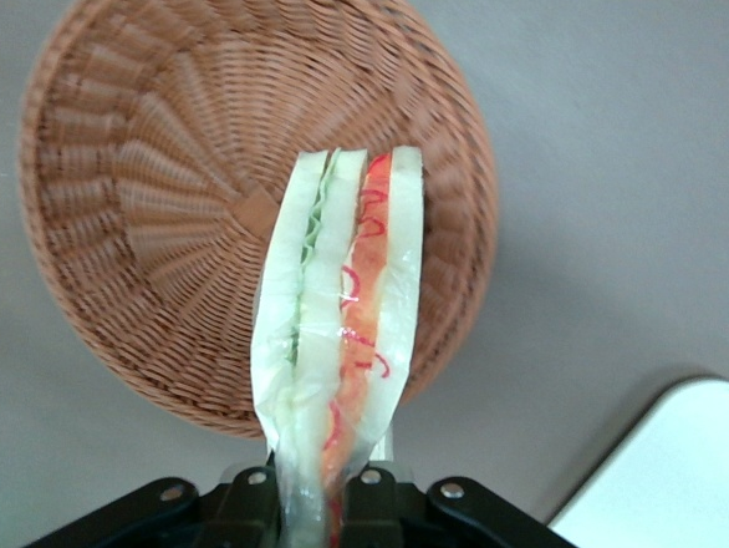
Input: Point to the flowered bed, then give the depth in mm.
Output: I can't tell, because I don't see any flowered bed.
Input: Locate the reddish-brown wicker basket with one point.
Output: (149, 216)
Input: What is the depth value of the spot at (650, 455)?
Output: Roughly 336 mm.
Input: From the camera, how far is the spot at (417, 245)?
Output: About 151 mm.
